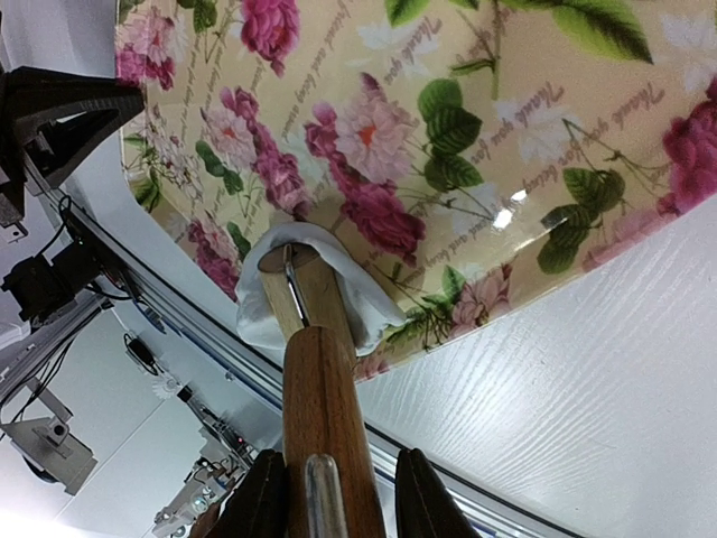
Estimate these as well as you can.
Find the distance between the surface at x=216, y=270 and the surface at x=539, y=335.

20.6 centimetres

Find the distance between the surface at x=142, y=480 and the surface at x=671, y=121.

197.6 centimetres

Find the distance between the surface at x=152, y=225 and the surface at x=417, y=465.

30.1 centimetres

